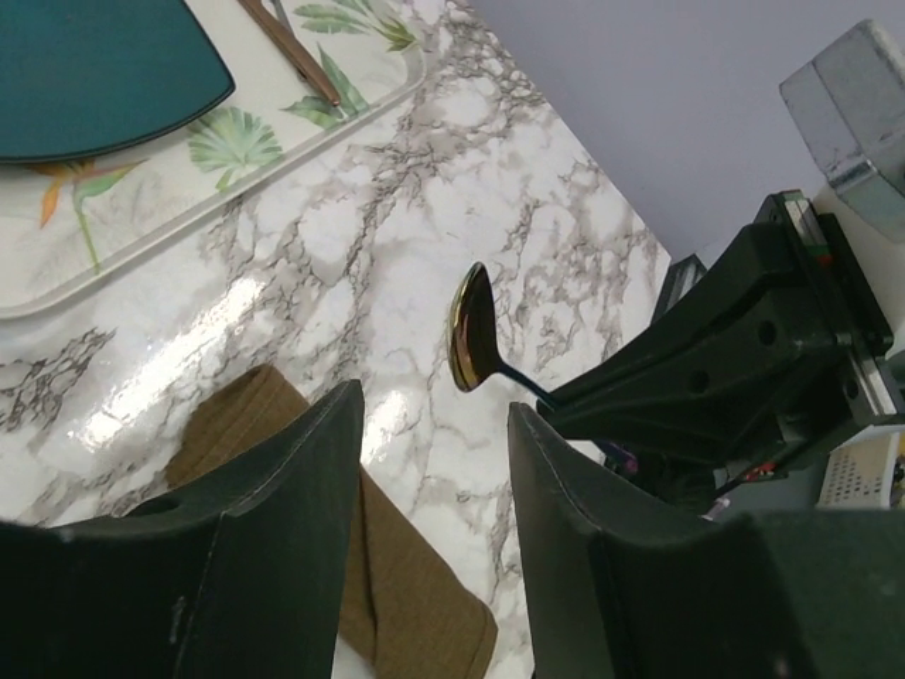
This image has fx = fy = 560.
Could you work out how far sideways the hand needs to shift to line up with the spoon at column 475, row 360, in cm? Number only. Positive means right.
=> 1.3
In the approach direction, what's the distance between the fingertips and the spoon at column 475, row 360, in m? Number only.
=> 0.044
